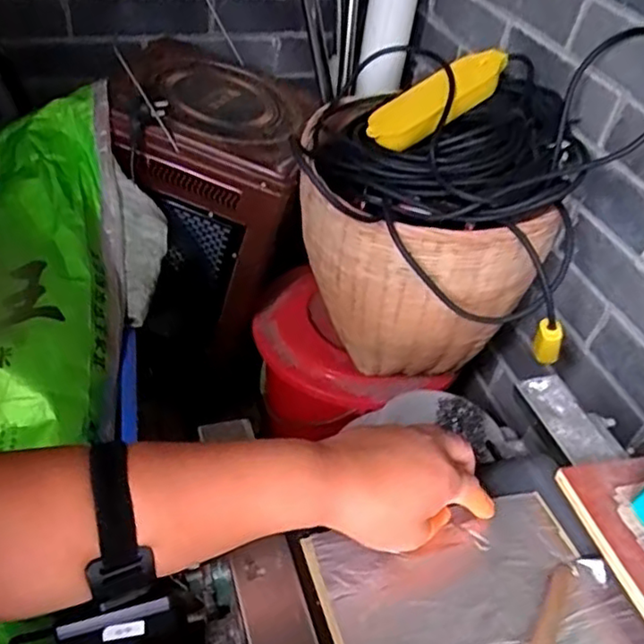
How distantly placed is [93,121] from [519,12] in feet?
1.795

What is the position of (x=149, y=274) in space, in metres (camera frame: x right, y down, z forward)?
(-0.213, -0.058, 0.782)

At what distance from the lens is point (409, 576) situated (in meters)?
0.432

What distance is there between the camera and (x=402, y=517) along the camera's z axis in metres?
0.388

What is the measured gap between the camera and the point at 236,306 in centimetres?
99.9

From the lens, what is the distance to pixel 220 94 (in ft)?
2.990

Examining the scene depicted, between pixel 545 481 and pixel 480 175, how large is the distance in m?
0.356

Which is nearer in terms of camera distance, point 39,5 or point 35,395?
point 35,395

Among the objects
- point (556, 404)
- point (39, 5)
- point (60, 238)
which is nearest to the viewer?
point (556, 404)

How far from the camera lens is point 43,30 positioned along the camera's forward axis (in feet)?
3.063

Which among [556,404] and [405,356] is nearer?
[556,404]

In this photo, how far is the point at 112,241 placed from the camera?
0.772 meters

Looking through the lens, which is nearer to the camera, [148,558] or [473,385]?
[148,558]

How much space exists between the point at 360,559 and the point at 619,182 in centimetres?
53.1

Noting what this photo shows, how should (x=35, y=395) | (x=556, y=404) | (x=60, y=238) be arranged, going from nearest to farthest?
(x=556, y=404) → (x=35, y=395) → (x=60, y=238)

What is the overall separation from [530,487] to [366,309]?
0.336m

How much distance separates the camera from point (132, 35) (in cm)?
97.6

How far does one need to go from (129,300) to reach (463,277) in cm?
38.6

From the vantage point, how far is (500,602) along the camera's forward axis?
42.7cm

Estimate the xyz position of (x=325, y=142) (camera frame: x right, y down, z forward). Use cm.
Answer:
(0.2, -22.3, 82.7)

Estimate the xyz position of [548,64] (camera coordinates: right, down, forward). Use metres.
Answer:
(0.264, -0.302, 0.813)

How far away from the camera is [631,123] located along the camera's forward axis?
0.736 m

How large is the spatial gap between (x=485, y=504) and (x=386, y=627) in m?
0.109
